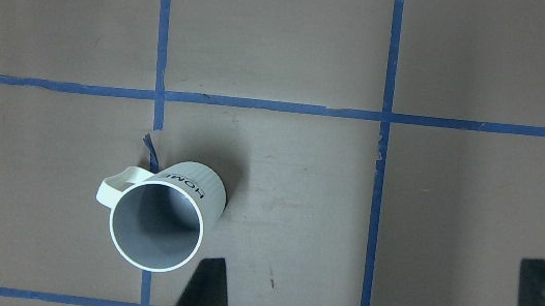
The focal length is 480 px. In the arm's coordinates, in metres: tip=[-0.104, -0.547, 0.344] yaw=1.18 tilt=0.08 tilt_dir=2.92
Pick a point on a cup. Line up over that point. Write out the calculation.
Cup: pixel (162, 211)
Spot straight below the gripper: (352, 143)
Offset right in the image ≈ -0.204 m
Offset up in the image ≈ -0.068 m
Image right, in the arm's axes = (cos(yaw), sin(yaw)) = (cos(1.18), sin(1.18)) = (0.381, 0.925)
Image up, in the arm's axes = (-sin(yaw), cos(yaw)) = (-0.925, 0.381)
Move = offset right × image right + offset up × image up = -0.204 × (0.381, 0.925) + (-0.068) × (-0.925, 0.381) = (-0.015, -0.215) m
Goal = tip + move = (-0.104, -0.547) + (-0.015, -0.215) = (-0.119, -0.762) m
Length of the move = √((-0.015)² + (-0.215)²) = 0.216 m
Lined up before the move (within 0.02 m)? 0.216 ≥ 0.02, so no
